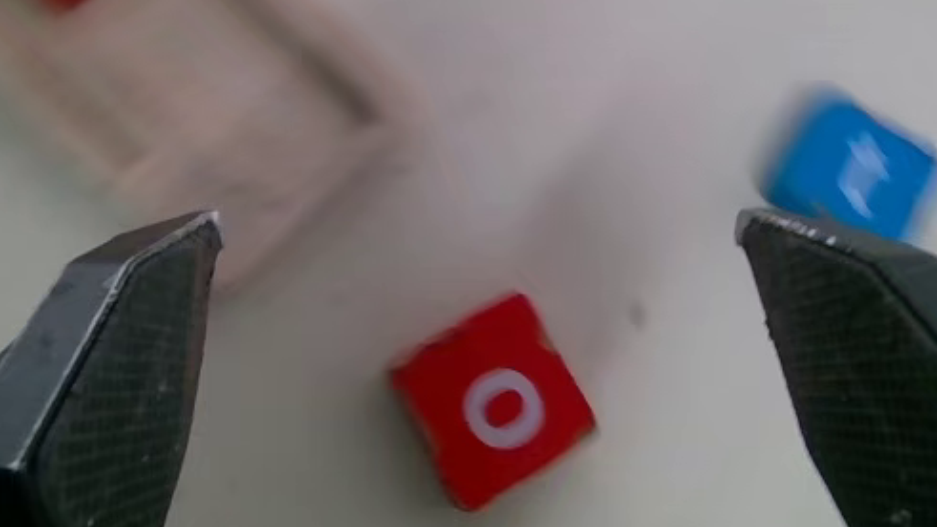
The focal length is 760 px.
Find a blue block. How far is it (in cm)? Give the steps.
Position in the image: (846, 167)
Endpoints: (789, 139), (917, 210)
Size in pixels = sqrt((917 - 789)**2 + (210 - 139)**2) = 146 px
Real size ~ 3.1 cm
Depth = focal length * real size / size in pixels = 760 * 3.1 / 146 = 16.1 cm
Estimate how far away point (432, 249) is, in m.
0.154
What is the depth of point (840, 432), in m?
0.079
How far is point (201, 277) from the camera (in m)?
0.093
